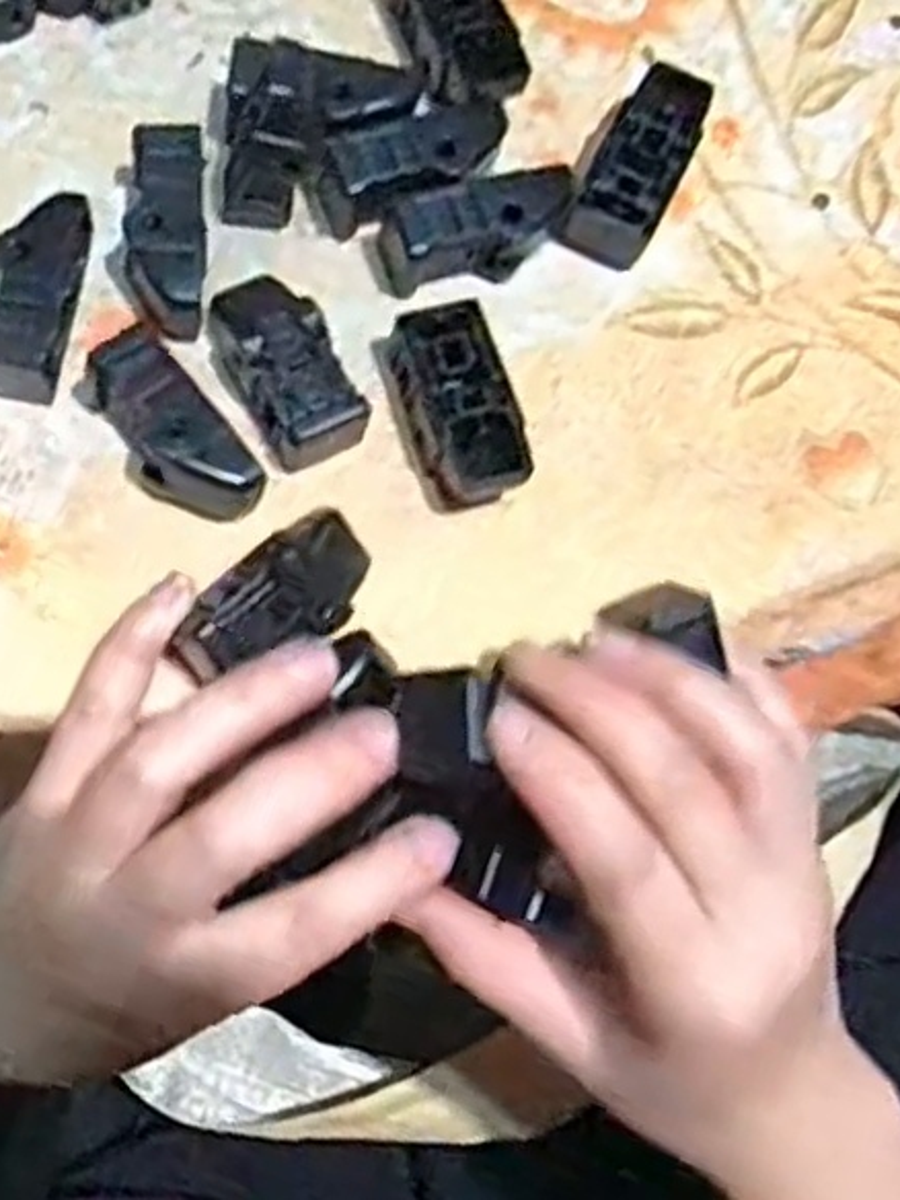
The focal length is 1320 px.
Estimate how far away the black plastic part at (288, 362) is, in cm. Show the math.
Opposite edges: (237, 284), (327, 459)
True size: about 4.8 cm
Size in the image = sqrt((327 - 237)^2 + (459 - 284)^2) = 197 px
Distance = focal length * true size / size in the image = 1320 * 4.8 / 197 = 32.2 cm
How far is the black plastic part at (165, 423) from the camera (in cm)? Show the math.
Opposite edges: (98, 344), (238, 519)
True size: about 5.3 cm
Size in the image = sqrt((238 - 98)^2 + (519 - 344)^2) = 224 px
Distance = focal length * true size / size in the image = 1320 * 5.3 / 224 = 31.2 cm
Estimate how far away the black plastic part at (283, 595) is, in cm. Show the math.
Opposite edges: (181, 663), (361, 542)
True size: about 4.9 cm
Size in the image = sqrt((361 - 181)^2 + (663 - 542)^2) = 217 px
Distance = focal length * true size / size in the image = 1320 * 4.9 / 217 = 29.8 cm
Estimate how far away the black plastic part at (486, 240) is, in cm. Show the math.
Opposite edges: (375, 240), (566, 207)
True size: about 4.9 cm
Size in the image = sqrt((566 - 375)^2 + (240 - 207)^2) = 194 px
Distance = focal length * true size / size in the image = 1320 * 4.9 / 194 = 33.3 cm
